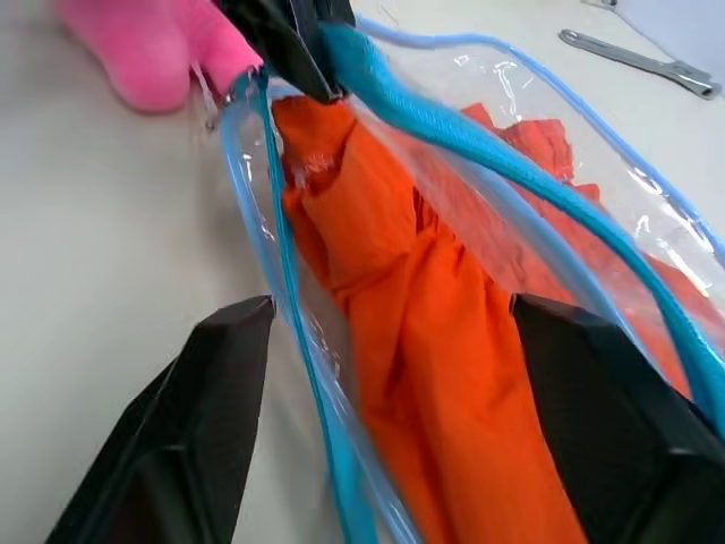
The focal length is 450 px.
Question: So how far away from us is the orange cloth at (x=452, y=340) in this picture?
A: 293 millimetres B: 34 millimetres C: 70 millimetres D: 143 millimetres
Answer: D: 143 millimetres

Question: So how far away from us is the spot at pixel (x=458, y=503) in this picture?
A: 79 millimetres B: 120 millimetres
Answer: B: 120 millimetres

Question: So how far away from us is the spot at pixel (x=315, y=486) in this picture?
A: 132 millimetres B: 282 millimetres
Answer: A: 132 millimetres

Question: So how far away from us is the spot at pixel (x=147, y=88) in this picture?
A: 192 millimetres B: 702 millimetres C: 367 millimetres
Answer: A: 192 millimetres

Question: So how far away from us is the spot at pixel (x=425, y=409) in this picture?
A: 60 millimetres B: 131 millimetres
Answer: B: 131 millimetres

